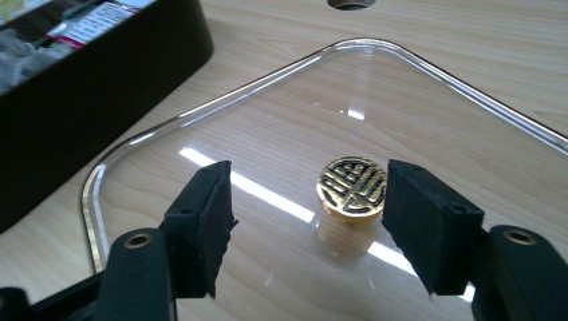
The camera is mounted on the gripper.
Let me know the depth of point (x=26, y=142). Tell me briefly.
16.3 cm, roughly.
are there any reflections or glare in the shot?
yes, bright white streaks on the glass
What distance is point (x=146, y=220) from the camera at? Tell me briefly.
16.8 cm, roughly.
Give me the depth of the gold knob at (x=351, y=185). Answer in a sentence.
I'd estimate 13.4 cm.
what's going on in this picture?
a black two-fingered gripper is reaching toward a gold knob on a clear glass lid that's lying on a light wood surface, with a dark box off to the side.
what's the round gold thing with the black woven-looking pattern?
a knob on a clear lid
How far from the camera would you say point (x=99, y=189) is? Answer in a sentence.
The camera is 18.5 cm from point (x=99, y=189).
